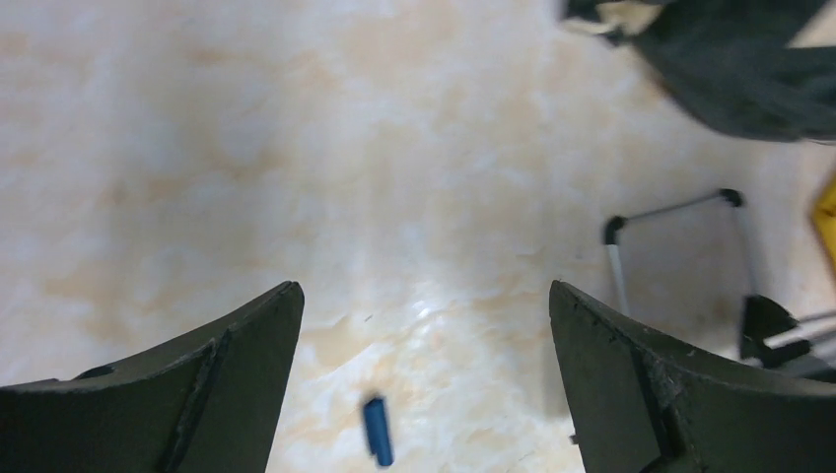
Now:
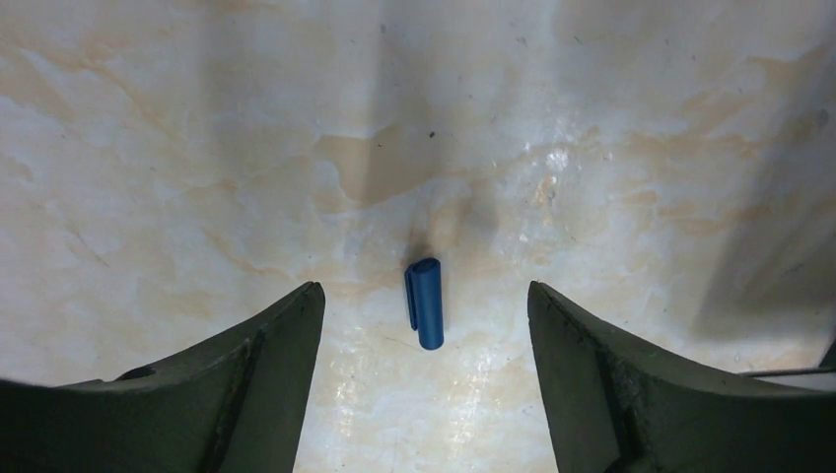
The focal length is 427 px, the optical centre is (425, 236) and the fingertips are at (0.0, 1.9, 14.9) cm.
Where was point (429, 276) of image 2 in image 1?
[378, 409]
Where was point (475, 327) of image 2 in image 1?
[412, 444]
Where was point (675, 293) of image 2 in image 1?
[527, 389]
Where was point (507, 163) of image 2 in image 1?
[413, 327]
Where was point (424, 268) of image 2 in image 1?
[373, 404]
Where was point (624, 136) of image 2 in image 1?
[470, 301]
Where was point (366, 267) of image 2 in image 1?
[334, 414]
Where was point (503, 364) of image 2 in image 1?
[435, 471]
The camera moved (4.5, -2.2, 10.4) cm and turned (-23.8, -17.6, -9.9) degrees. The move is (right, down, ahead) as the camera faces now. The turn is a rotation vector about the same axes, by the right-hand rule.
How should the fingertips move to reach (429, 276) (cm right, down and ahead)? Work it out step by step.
Match in image 1: (378, 409)
Lens distortion: small
With the camera's turn undone = (378, 409) rotated by (23.8, 17.6, 9.9) degrees = (498, 224)
Disparity in x = 498 − 429 = 69 px
Pixels from centre = 498 − 425 = 73 px
Depth = (focal length × move right − pixels from centre × move ahead) ÷ disparity = (427 × 4.5 − 73 × 10.4) ÷ 69 = (1921.5 − 759.2) ÷ 69 = 1162.3 ÷ 69 = 16.8 cm
Right of the camera = (x − centre x) × depth ÷ focal length = (429 − 425) × 16.8 ÷ 427 = 0.2 cm
Down from the camera = (y − centre y) × depth ÷ focal length = (276 − 236) × 16.8 ÷ 427 = 1.6 cm
Offset = (right, down, depth) − fingertips = (0.2, 1.6, 16.8) − (0.0, 1.9, 14.9) = (0.2, -0.3, 1.9) cm
Between the fingers? maybe
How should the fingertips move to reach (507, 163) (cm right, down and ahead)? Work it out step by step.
Match in image 1: (413, 327)
Lens distortion: small
With the camera's turn undone = (413, 327) rotated by (23.8, 17.6, 9.9) degrees = (548, 155)
Disparity in x = 548 − 507 = 41 px
Pixels from centre = 548 − 425 = 123 px
Depth = (focal length × move right − pixels from centre × move ahead) ÷ disparity = (427 × 4.5 − 123 × 10.4) ÷ 41 = (1921.5 − 1279.2) ÷ 41 = 642.3 ÷ 41 = 15.7 cm
Right of the camera = (x − centre x) × depth ÷ focal length = (507 − 425) × 15.7 ÷ 427 = 3.0 cm
Down from the camera = (y − centre y) × depth ÷ focal length = (163 − 236) × 15.7 ÷ 427 = -2.7 cm
Offset = (right, down, depth) − fingertips = (3.0, -2.7, 15.7) − (0.0, 1.9, 14.9) = (3.0, -4.6, 0.8) cm
Between the fingers? no
